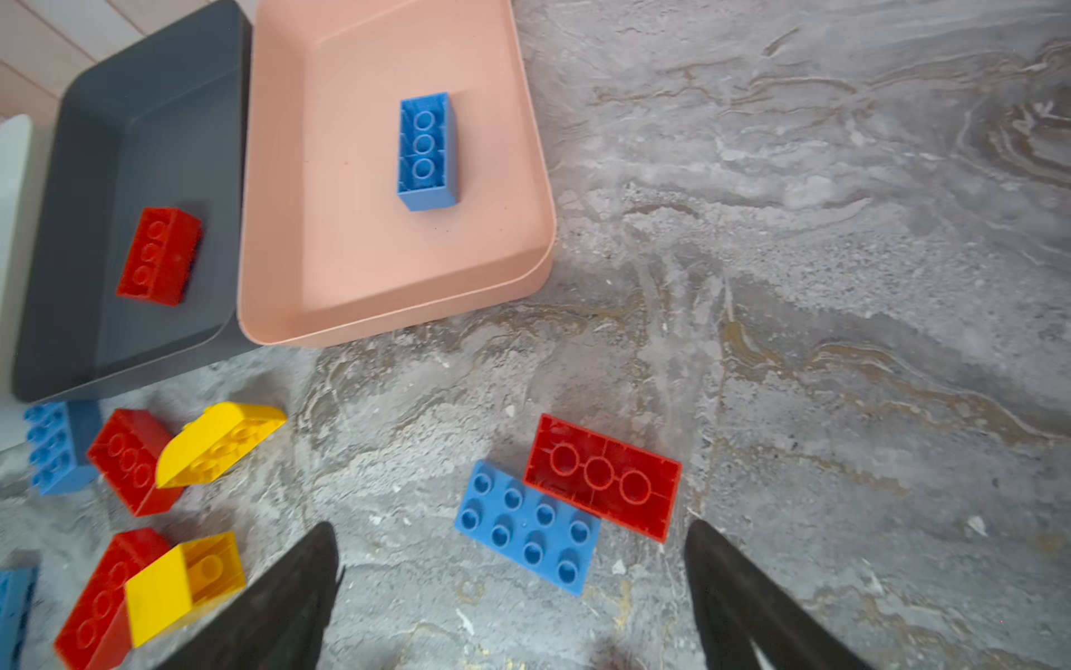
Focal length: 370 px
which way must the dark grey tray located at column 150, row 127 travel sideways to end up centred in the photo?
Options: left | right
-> right
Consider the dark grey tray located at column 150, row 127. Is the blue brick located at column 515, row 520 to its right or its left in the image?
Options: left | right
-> right
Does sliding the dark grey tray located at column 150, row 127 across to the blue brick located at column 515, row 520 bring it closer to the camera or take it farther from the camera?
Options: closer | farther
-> closer
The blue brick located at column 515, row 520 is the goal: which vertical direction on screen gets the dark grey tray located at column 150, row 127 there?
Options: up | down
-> down
